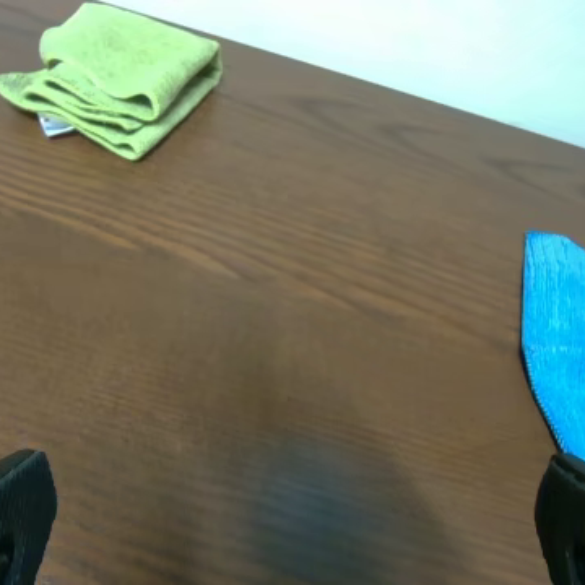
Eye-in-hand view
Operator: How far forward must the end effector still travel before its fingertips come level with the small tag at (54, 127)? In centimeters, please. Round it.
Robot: 31
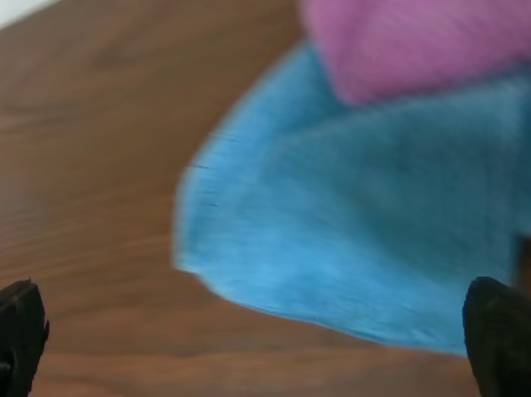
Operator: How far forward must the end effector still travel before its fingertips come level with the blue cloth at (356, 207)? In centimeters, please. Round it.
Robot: 9
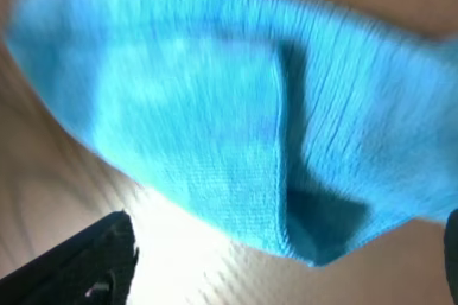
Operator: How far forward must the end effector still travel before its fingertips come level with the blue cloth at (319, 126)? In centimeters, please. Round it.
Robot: 9
